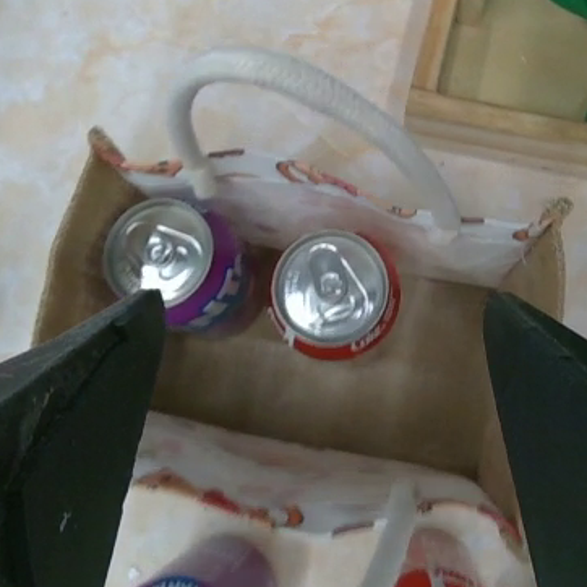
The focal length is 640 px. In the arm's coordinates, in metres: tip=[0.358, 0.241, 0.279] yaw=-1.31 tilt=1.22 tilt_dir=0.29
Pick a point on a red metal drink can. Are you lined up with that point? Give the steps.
Red metal drink can: at (334, 297)
Going straight down, the gripper lands at: (362, 387)
Gap right in the image ≈ -0.008 m
Gap up in the image ≈ 0.031 m
Image right, in the arm's axes = (cos(yaw), sin(yaw)) = (cos(-1.31), sin(-1.31)) = (0.258, -0.966)
Image up, in the arm's axes = (-sin(yaw), cos(yaw)) = (0.966, 0.258)
Move = gap right × image right + gap up × image up = -0.008 × (0.258, -0.966) + 0.031 × (0.966, 0.258) = (0.028, 0.016) m
Goal = tip + move = (0.358, 0.241) + (0.028, 0.016) = (0.386, 0.257) m
Length of the move = √(0.028² + 0.016²) = 0.032 m
Lined up (within 0.02 m)? 0.032 ≥ 0.02, so no
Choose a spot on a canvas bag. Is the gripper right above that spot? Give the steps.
Canvas bag: at (411, 407)
Going straight down, the gripper lands at: (362, 387)
Gap right in the image ≈ 0.029 m
Gap up in the image ≈ -0.012 m
Image right, in the arm's axes = (cos(yaw), sin(yaw)) = (cos(-1.31), sin(-1.31)) = (0.258, -0.966)
Image up, in the arm's axes = (-sin(yaw), cos(yaw)) = (0.966, 0.258)
Move = gap right × image right + gap up × image up = 0.029 × (0.258, -0.966) + (-0.012) × (0.966, 0.258) = (-0.004, -0.031) m
Goal = tip + move = (0.358, 0.241) + (-0.004, -0.031) = (0.354, 0.210) m
Length of the move = √((-0.004)² + (-0.031)²) = 0.031 m
Lined up (within 0.02 m)? 0.031 ≥ 0.02, so no
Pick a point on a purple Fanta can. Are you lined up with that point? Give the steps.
Purple Fanta can: at (222, 566)
Going straight down, the gripper lands at: (362, 387)
Gap right in the image ≈ -0.069 m
Gap up in the image ≈ -0.091 m
Image right, in the arm's axes = (cos(yaw), sin(yaw)) = (cos(-1.31), sin(-1.31)) = (0.258, -0.966)
Image up, in the arm's axes = (-sin(yaw), cos(yaw)) = (0.966, 0.258)
Move = gap right × image right + gap up × image up = -0.069 × (0.258, -0.966) + (-0.091) × (0.966, 0.258) = (-0.106, 0.043) m
Goal = tip + move = (0.358, 0.241) + (-0.106, 0.043) = (0.252, 0.284) m
Length of the move = √((-0.106)² + 0.043²) = 0.114 m
Lined up (within 0.02 m)? 0.114 ≥ 0.02, so no
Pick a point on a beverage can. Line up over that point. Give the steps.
Beverage can: at (440, 569)
Going straight down, the gripper lands at: (362, 387)
Gap right in the image ≈ 0.037 m
Gap up in the image ≈ -0.084 m
Image right, in the arm's axes = (cos(yaw), sin(yaw)) = (cos(-1.31), sin(-1.31)) = (0.258, -0.966)
Image up, in the arm's axes = (-sin(yaw), cos(yaw)) = (0.966, 0.258)
Move = gap right × image right + gap up × image up = 0.037 × (0.258, -0.966) + (-0.084) × (0.966, 0.258) = (-0.072, -0.057) m
Goal = tip + move = (0.358, 0.241) + (-0.072, -0.057) = (0.286, 0.184) m
Length of the move = √((-0.072)² + (-0.057)²) = 0.092 m
Lined up already (within 0.02 m)? 0.092 ≥ 0.02, so no
